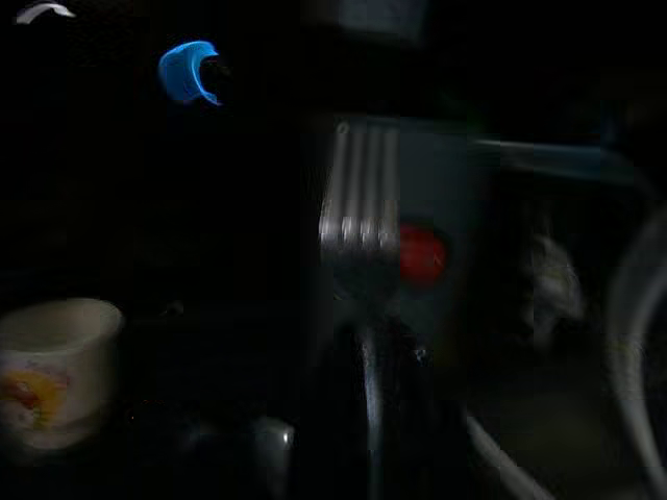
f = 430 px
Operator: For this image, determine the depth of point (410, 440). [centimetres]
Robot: 7.3 cm.
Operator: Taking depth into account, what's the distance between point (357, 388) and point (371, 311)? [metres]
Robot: My estimate is 0.026 m.
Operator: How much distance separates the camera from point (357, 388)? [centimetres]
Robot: 8.5 cm from the camera.
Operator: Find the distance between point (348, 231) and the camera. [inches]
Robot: Around 4.8 in.
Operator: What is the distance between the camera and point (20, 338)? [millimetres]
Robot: Depth: 299 mm.
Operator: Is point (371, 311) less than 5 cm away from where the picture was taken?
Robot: Nope.
